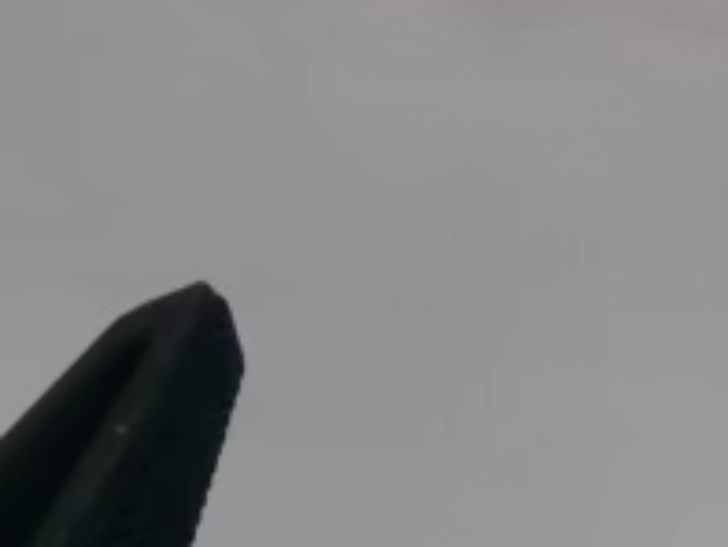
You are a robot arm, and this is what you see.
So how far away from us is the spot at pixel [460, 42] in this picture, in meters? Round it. 0.45 m
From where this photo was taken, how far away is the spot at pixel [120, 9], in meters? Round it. 0.46 m
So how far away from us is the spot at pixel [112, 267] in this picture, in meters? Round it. 0.35 m
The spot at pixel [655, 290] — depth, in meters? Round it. 0.34 m
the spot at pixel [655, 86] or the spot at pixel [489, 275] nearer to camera The spot at pixel [489, 275]
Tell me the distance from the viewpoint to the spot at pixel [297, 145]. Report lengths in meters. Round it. 0.39 m
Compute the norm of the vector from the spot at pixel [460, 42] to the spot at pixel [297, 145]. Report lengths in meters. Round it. 0.09 m
